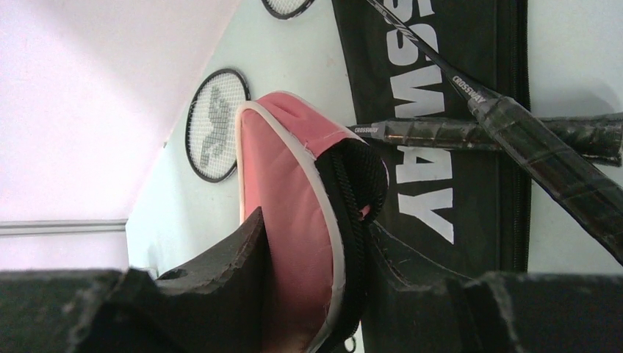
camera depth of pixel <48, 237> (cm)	85.7
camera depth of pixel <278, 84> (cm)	44.0
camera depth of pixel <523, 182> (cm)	21.7
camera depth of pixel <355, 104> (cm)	33.3
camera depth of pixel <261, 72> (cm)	47.4
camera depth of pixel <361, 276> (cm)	10.4
